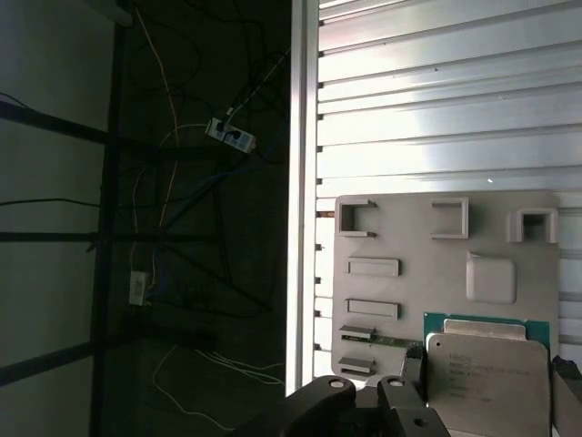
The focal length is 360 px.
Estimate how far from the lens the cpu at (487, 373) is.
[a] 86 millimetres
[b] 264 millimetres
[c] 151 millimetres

[c] 151 millimetres

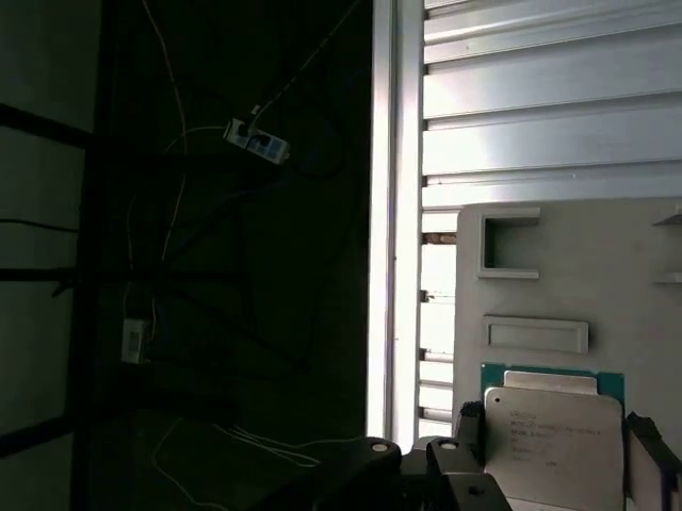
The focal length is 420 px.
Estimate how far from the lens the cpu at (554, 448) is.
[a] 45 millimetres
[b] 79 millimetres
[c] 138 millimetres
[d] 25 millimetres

[c] 138 millimetres

